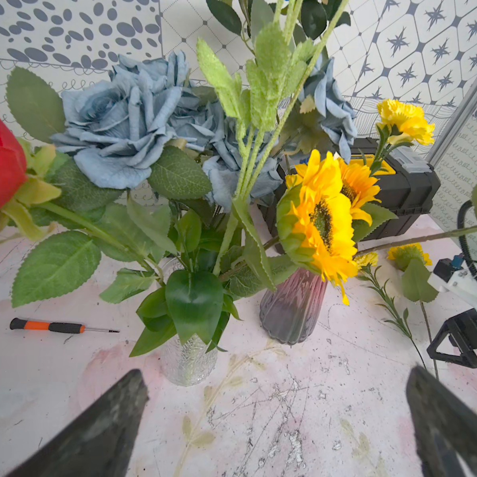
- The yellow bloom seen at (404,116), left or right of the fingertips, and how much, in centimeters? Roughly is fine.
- Right: 14 centimeters
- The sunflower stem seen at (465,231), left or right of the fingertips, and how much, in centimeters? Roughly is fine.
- Right: 15 centimeters
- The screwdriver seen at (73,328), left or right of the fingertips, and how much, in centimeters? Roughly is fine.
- Left: 31 centimeters
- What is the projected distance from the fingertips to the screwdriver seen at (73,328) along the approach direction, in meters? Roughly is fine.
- 0.24 meters
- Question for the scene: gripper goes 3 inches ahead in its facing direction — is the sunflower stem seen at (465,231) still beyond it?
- Yes
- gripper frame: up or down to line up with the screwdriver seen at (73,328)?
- Down
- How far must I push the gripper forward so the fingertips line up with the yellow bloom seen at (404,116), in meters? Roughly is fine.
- 0.25 meters
